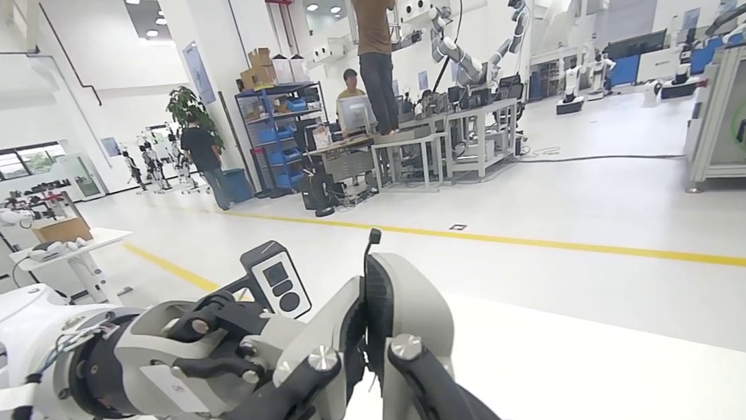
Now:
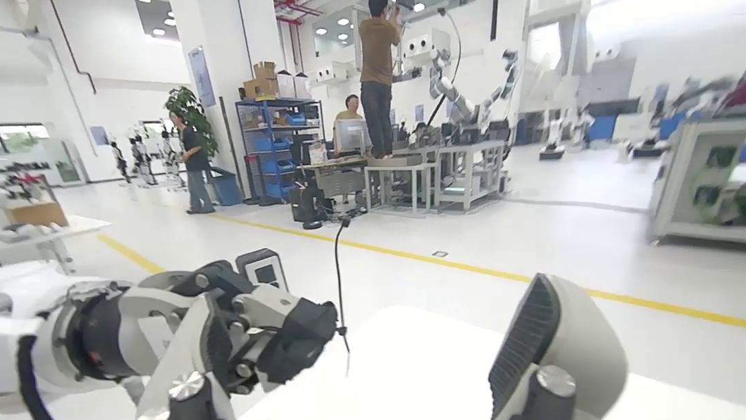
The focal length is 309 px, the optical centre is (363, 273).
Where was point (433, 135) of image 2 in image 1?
[439, 102]
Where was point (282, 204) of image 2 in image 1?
[293, 194]
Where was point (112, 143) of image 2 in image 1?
[123, 152]
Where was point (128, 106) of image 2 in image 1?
[133, 114]
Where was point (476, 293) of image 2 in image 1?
[499, 264]
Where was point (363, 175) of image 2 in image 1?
[371, 154]
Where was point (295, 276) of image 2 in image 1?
[311, 268]
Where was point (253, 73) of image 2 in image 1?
[248, 62]
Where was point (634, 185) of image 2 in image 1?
[665, 129]
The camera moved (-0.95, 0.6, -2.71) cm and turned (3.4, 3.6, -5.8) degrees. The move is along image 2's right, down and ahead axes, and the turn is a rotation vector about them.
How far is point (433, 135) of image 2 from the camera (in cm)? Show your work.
In image 1: (439, 102)
Lens distortion: small
Without the rotation = (439, 102) rotated by (-3.4, -3.6, 5.8) degrees = (432, 135)
Shift in x = 432 - 433 = -1 px, too small to triangulate
Depth ≈ 397.9 cm
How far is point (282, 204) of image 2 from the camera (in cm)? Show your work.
In image 1: (293, 194)
Lens distortion: small
Without the rotation = (293, 194) rotated by (-3.4, -3.6, 5.8) degrees = (281, 205)
Shift in x = 281 - 282 = -1 px, too small to triangulate
Depth ≈ 504.0 cm
